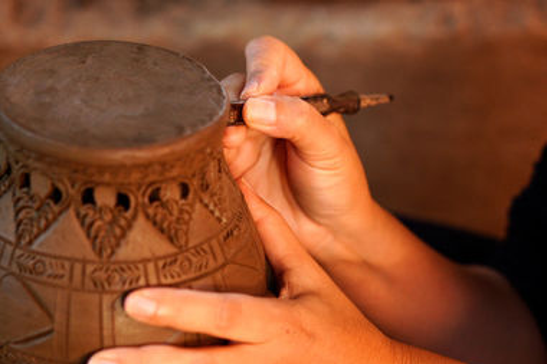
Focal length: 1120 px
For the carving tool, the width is 1.1 cm.
